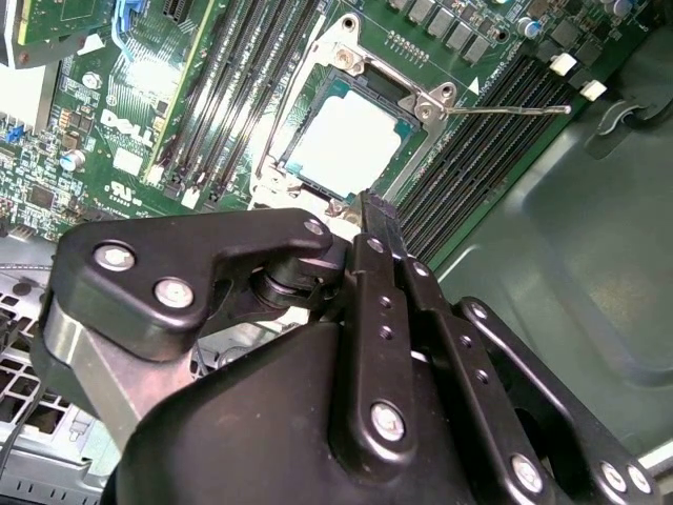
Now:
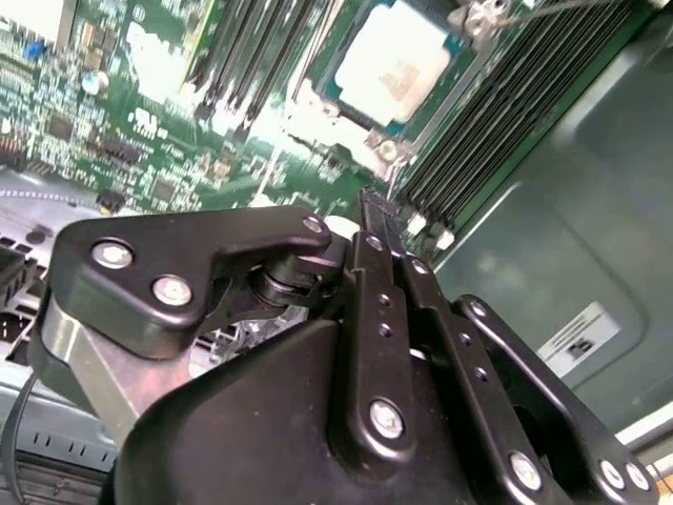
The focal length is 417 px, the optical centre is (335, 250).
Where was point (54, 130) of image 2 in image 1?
[35, 200]
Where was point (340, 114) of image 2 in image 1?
[301, 187]
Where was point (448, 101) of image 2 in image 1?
[403, 174]
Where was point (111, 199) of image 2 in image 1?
hidden
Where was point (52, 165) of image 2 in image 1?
[34, 229]
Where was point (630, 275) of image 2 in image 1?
[554, 360]
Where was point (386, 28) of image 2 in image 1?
[341, 114]
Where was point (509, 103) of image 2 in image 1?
[461, 176]
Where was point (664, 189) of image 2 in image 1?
[587, 278]
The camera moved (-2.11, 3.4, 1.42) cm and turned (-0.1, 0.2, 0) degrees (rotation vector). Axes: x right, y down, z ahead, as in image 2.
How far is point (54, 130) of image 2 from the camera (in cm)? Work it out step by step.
In image 1: (35, 200)
Lens distortion: small
Corrected for the turn = (35, 200) rotated by (0.1, -0.2, 0) degrees = (33, 199)
Disparity in y = 199 − 130 = 69 px
Pixels from centre = 199 − 250 = -51 px
Depth = (focal length × move down − pixels from centre × move ahead) ÷ disparity = (417 × 3.4 − (-51) × 1.42) ÷ 69 = (1417.8 − (-72.42)) ÷ 69 = 1490.22 ÷ 69 = 21.6 cm
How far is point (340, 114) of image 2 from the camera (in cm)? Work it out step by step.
In image 1: (301, 187)
Lens distortion: small
Corrected for the turn = (301, 187) rotated by (0.1, -0.2, 0) degrees = (300, 186)
Disparity in y = 186 − 114 = 72 px
Pixels from centre = 186 − 250 = -64 px
Depth = (focal length × move down − pixels from centre × move ahead) ÷ disparity = (417 × 3.4 − (-64) × 1.42) ÷ 72 = (1417.8 − (-90.88)) ÷ 72 = 1508.68 ÷ 72 = 21.0 cm
